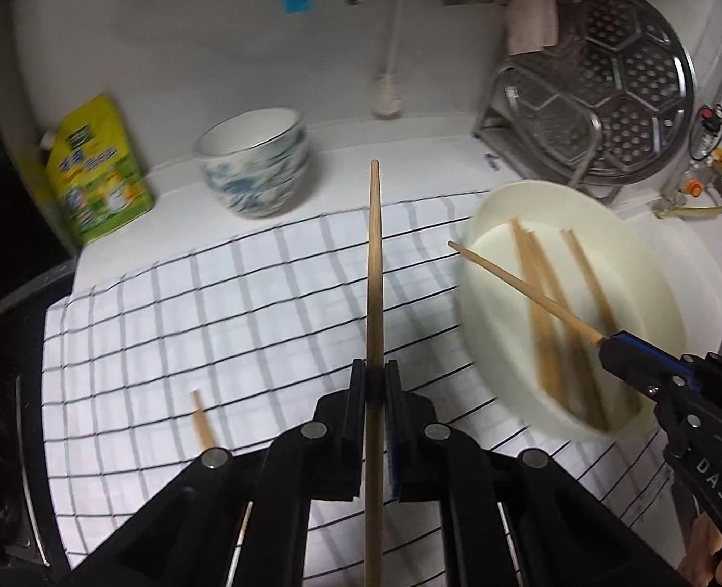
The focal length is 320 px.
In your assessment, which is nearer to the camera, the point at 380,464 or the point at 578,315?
the point at 380,464

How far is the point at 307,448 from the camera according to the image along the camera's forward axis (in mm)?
71

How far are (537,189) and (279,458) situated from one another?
0.369m

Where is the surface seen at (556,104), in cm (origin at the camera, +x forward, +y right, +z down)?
(33.4, 27.9, -27.3)

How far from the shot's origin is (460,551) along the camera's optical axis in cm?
4.0

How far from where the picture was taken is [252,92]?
0.329 metres

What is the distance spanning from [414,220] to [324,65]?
0.241 meters

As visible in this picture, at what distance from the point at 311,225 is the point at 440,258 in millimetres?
143

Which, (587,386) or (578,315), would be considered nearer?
(587,386)

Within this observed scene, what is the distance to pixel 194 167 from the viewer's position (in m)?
0.368

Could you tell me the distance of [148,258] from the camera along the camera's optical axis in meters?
0.317

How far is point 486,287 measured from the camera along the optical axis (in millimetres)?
292

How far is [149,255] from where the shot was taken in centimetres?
31.9

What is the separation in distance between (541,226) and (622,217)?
248 mm

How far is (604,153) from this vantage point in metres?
0.304

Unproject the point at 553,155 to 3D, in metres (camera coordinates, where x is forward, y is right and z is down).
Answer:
(0.377, 0.283, -0.205)

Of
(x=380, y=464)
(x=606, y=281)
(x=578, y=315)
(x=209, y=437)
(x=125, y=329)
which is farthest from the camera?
(x=606, y=281)

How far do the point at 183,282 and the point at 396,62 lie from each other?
39.5 cm

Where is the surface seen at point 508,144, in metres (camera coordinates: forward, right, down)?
(0.468, 0.254, -0.258)

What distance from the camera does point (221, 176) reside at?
0.903ft

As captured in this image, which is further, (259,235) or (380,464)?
(259,235)

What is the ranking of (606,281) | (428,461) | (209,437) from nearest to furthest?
(428,461) → (209,437) → (606,281)

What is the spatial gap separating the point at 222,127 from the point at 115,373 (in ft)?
0.952
